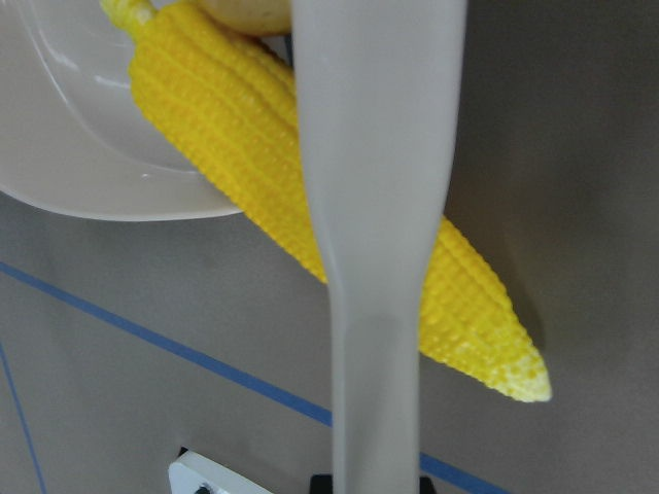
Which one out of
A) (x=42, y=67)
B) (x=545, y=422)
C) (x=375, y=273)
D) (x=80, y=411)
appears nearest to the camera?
(x=375, y=273)

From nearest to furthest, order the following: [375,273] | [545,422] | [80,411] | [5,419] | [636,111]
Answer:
[375,273]
[636,111]
[545,422]
[80,411]
[5,419]

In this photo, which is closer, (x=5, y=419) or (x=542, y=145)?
(x=542, y=145)

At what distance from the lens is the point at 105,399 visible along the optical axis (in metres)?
0.381

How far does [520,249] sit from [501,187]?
0.023 m

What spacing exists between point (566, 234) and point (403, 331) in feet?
0.247

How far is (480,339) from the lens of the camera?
0.475 ft

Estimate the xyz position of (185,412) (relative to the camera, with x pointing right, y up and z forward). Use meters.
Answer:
(-0.098, -0.113, 0.321)

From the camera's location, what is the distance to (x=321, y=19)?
103 millimetres

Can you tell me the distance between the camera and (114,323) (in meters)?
0.335

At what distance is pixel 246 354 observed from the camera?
26.7cm

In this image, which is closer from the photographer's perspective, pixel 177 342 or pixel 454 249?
pixel 454 249

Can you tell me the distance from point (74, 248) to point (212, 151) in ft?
0.746

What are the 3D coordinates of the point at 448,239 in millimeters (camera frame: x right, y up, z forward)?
(36, 2, 145)

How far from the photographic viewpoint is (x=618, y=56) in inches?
5.28

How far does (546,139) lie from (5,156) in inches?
8.86

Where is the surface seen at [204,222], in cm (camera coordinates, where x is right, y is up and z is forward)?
(-6.6, 1.2, 25.0)

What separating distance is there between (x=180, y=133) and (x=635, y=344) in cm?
16.6

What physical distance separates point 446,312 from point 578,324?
55mm

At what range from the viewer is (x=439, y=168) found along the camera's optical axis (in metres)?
0.109

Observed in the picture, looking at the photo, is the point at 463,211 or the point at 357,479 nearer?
the point at 357,479

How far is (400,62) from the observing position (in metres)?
0.101

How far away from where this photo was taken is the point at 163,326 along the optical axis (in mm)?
303
